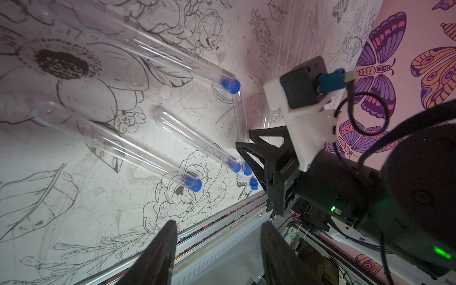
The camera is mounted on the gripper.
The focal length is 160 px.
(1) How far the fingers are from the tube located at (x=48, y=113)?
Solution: Roughly 12.6 centimeters.
